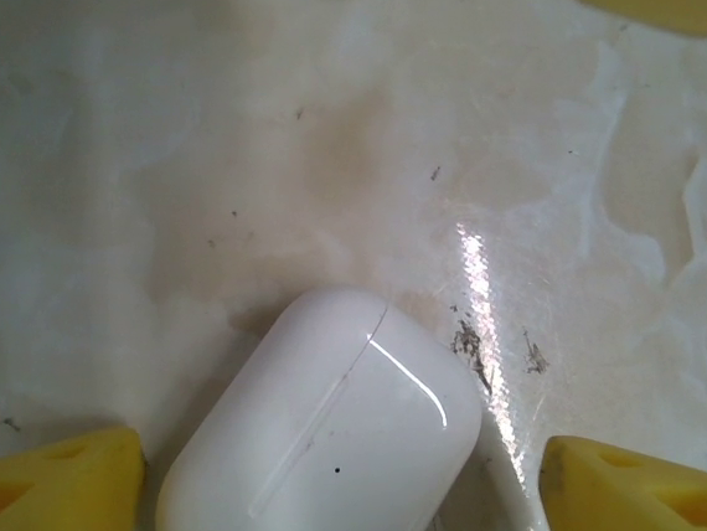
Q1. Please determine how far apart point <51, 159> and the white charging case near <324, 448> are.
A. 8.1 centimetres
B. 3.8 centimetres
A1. A.

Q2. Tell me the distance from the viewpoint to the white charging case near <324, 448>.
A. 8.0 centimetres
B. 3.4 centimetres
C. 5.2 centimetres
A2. A.

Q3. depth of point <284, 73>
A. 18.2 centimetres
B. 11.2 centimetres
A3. B.

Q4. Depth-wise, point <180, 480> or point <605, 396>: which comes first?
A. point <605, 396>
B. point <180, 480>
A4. B.

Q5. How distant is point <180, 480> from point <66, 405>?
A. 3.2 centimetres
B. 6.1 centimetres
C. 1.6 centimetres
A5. A.

